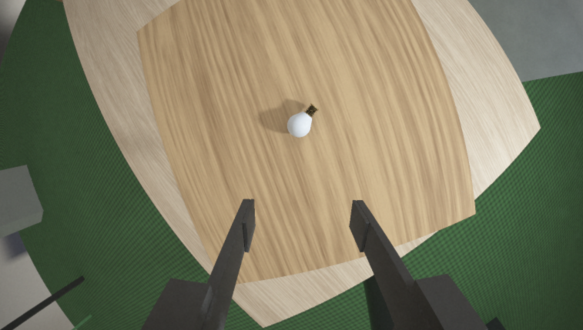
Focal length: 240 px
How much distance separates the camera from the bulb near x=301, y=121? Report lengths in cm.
23.8 centimetres.

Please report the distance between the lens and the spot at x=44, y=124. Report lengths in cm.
127.1 centimetres.

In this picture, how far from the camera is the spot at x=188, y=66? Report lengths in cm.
27.2 centimetres.

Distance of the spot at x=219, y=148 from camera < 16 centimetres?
No.

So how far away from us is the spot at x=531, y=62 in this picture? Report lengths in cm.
29.7 centimetres.

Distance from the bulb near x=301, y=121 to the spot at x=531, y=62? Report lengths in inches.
22.3 inches.

